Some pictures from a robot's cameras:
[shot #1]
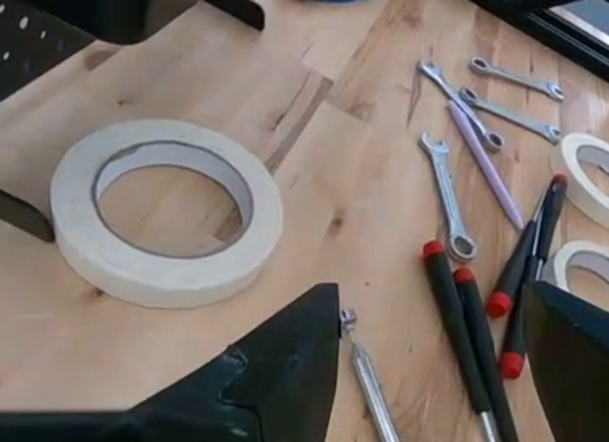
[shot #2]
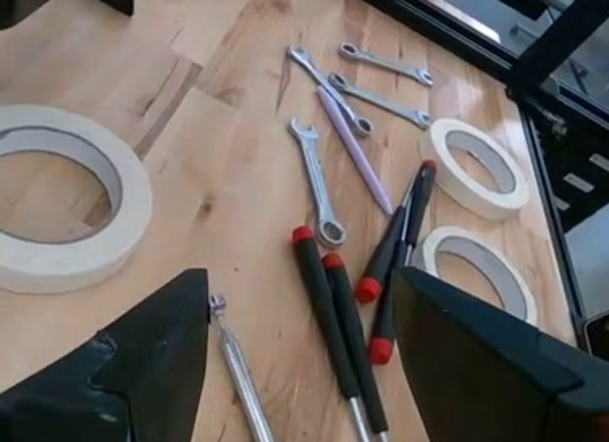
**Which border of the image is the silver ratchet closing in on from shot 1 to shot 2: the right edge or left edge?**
left edge

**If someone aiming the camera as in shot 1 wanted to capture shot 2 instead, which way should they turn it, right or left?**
right

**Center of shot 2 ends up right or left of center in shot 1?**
right

